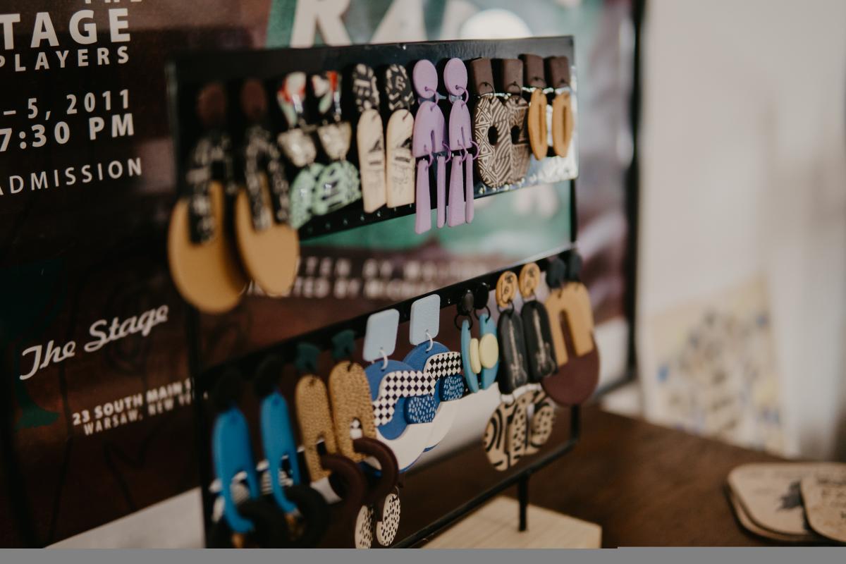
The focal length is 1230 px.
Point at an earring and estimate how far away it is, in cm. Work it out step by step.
Location: (206, 216)
Endpoints: (204, 311), (210, 84)
Size in pixels = √((210 - 204)² + (311 - 84)²) = 227 px
Physical size ≈ 8.3 cm
Distance = focal length · physical size / size in pixels = 1230 · 8.3 / 227 = 45.0 cm
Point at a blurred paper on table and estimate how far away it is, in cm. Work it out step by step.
Location: (715, 369)
Endpoints: (697, 301), (736, 443)
Size in pixels = √((736 - 697)² + (443 - 301)²) = 147 px
Physical size ≈ 12.5 cm
Distance = focal length · physical size / size in pixels = 1230 · 12.5 / 147 = 104.6 cm
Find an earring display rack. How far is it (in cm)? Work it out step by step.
Location: (350, 219)
Endpoints: (311, 50), (434, 532)
Size in pixels = √((434 - 311)² + (532 - 50)²) = 497 px
Physical size ≈ 20.1 cm
Distance = focal length · physical size / size in pixels = 1230 · 20.1 / 497 = 49.7 cm
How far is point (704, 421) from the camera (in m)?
1.027
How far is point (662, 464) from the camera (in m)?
0.793
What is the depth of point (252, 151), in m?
0.459
